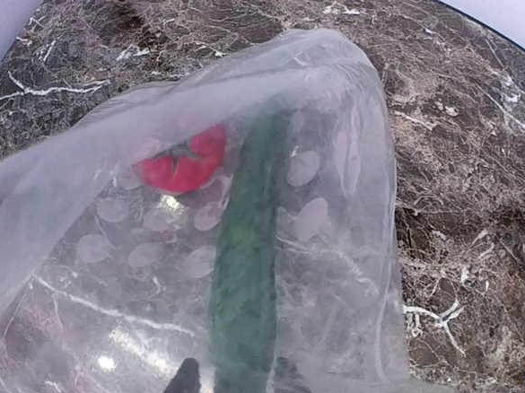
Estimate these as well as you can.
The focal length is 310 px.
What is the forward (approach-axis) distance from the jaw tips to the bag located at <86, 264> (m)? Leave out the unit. 0.154
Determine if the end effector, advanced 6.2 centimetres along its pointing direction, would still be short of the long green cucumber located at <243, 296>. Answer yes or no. yes
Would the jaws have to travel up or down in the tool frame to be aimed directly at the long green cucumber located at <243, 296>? down
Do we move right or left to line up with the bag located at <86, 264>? left
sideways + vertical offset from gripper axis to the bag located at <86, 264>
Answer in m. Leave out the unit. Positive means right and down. [-0.141, 0.066]
